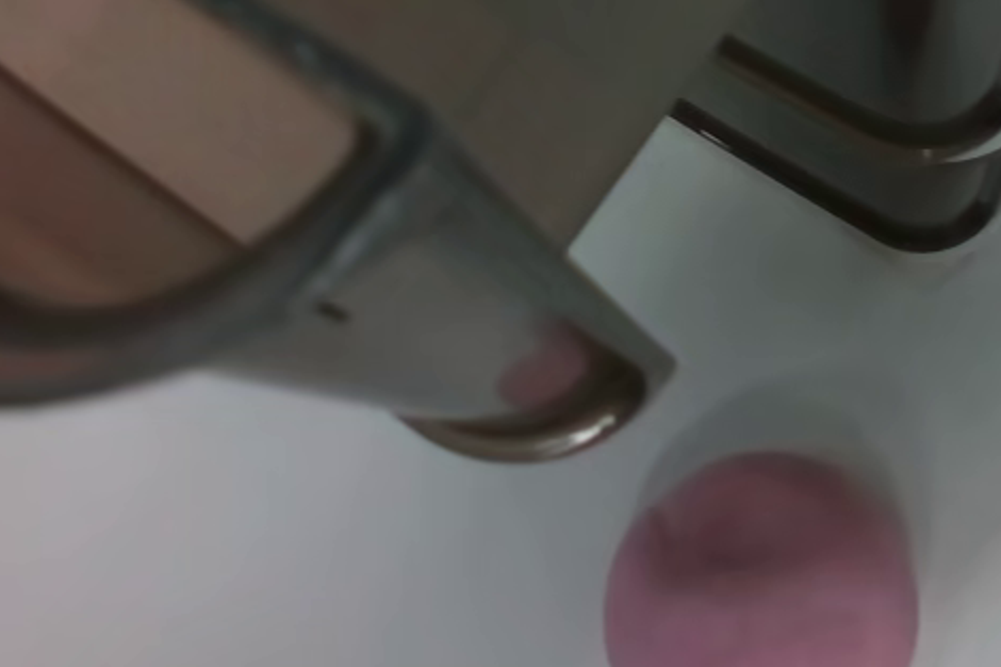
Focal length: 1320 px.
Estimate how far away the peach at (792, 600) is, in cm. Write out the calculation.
True span ≈ 7.7 cm
Edges: (602, 620), (916, 588)
Apparent span = √((916 − 602)² + (620 − 588)²) = 316 px
Depth = focal length × true span ÷ apparent span = 1320 × 7.7 ÷ 316 = 32.2 cm
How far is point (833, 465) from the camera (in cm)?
32.9
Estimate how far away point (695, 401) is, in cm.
33.6
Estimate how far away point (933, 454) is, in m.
0.325
